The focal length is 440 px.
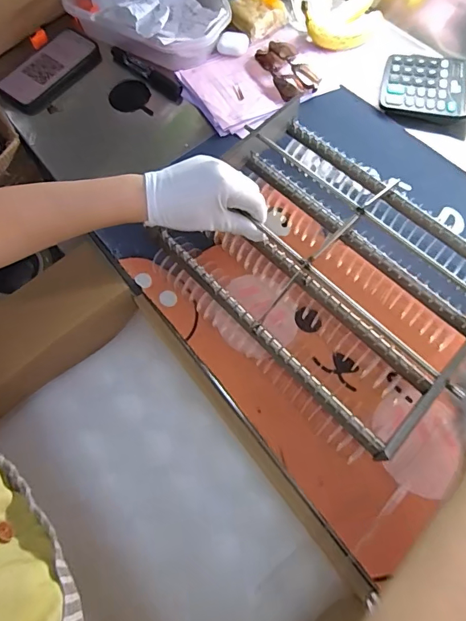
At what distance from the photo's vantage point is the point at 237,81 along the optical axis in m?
0.618

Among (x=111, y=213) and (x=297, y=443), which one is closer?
(x=111, y=213)

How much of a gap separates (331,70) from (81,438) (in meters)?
0.660

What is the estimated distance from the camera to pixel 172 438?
56.5 cm

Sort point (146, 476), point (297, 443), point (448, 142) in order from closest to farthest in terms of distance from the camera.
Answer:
point (297, 443) < point (146, 476) < point (448, 142)

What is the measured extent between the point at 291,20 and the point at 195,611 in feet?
2.673

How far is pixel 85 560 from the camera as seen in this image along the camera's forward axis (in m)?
0.526

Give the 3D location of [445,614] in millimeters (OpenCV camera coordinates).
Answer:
(124, 174, 312)

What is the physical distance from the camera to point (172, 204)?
1.337 feet

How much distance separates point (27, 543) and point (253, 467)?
10.76 inches

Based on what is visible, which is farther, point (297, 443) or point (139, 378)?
point (139, 378)

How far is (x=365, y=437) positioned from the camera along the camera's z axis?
429 mm

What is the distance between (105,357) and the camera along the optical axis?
1.914ft

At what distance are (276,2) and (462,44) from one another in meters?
0.307

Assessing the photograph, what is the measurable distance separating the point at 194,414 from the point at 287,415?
0.442 ft

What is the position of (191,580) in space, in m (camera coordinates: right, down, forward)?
(-0.046, 0.266, 0.510)

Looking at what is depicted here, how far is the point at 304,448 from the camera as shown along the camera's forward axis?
48.0 cm

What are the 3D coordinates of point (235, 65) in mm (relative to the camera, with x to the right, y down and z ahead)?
(4, -389, 637)

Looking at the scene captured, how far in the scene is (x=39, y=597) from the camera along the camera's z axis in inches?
10.91

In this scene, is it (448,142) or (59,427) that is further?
(448,142)

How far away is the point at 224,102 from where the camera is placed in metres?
0.603

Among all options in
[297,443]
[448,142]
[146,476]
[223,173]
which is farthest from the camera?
[448,142]

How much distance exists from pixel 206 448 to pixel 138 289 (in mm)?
202
